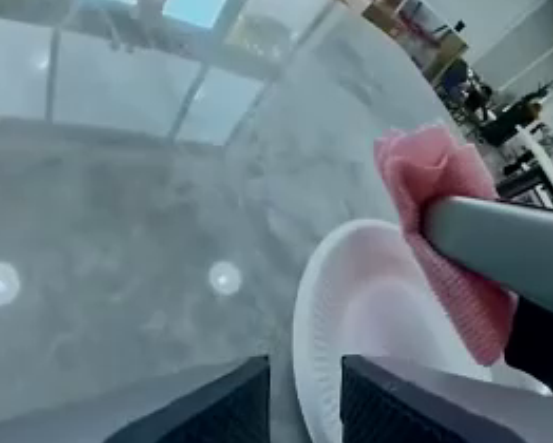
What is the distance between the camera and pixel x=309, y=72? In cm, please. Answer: about 25.5cm
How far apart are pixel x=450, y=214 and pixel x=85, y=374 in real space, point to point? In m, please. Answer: about 0.140m
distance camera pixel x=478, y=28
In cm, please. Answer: about 316.7cm
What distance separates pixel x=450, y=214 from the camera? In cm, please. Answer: about 11.7cm
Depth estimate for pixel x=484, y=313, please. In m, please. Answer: about 0.114m
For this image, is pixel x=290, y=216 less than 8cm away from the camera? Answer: no
